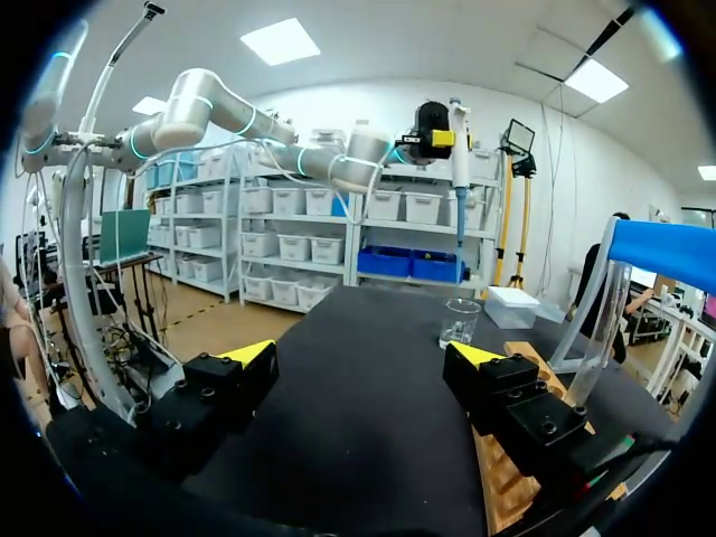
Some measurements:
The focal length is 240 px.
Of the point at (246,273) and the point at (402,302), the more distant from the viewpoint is the point at (246,273).
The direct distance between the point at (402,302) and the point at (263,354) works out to 55 centimeters.
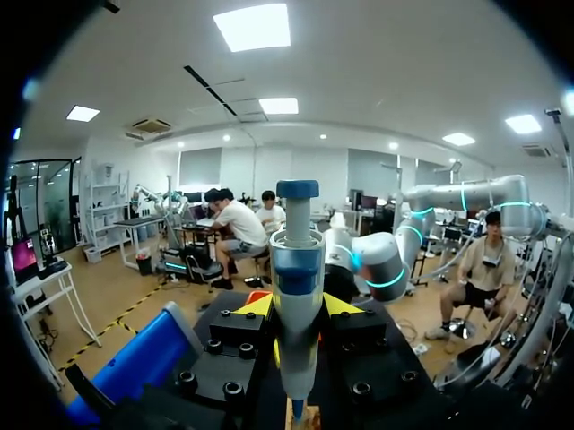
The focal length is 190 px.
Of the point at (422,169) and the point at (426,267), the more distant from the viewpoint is the point at (422,169).
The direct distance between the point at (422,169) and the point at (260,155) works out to 522 centimeters.
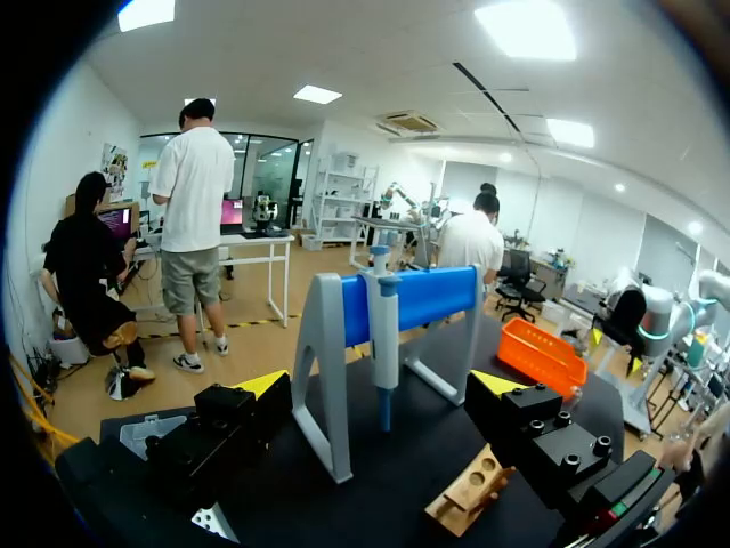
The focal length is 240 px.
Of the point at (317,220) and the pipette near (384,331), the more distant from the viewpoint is the point at (317,220).
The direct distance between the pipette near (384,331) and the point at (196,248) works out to 120 centimeters.
